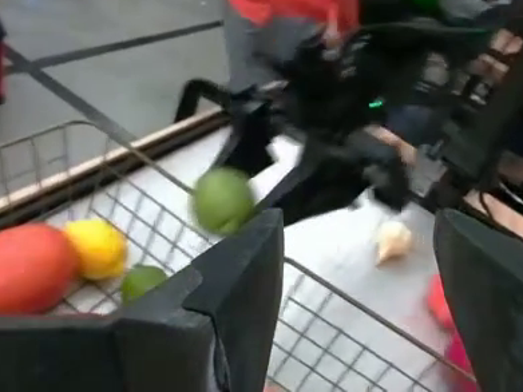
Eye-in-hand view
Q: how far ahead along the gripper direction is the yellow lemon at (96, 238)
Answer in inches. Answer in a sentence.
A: Measured along the approach axis, the fingertips are short of the yellow lemon at (96, 238) by 10.2 in.
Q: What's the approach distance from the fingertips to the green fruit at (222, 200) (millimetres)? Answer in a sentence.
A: The gripper's remaining advance to be level with the green fruit at (222, 200) is 172 mm.
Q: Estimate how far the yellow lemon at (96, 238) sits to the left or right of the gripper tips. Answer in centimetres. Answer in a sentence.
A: The horizontal offset in the image from the tool tip to the yellow lemon at (96, 238) is 22.2 cm left.
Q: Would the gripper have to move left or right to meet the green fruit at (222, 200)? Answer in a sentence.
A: The green fruit at (222, 200) lies to the gripper's left.
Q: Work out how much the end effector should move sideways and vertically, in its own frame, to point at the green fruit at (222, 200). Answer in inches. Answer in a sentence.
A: Aligning the claw with the green fruit at (222, 200) in gripper coordinates takes 3.0 in left and 2.9 in down.
